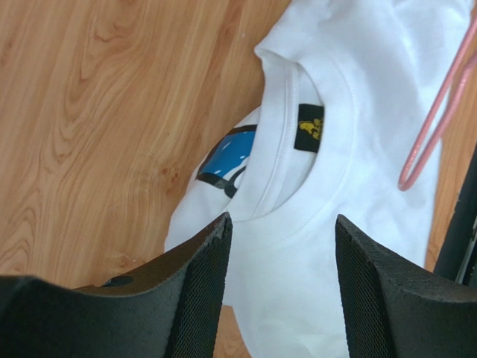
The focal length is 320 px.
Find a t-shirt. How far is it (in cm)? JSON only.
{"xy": [303, 165], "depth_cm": 25.4}
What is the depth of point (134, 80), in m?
0.293
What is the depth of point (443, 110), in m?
0.243
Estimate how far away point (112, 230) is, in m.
0.296
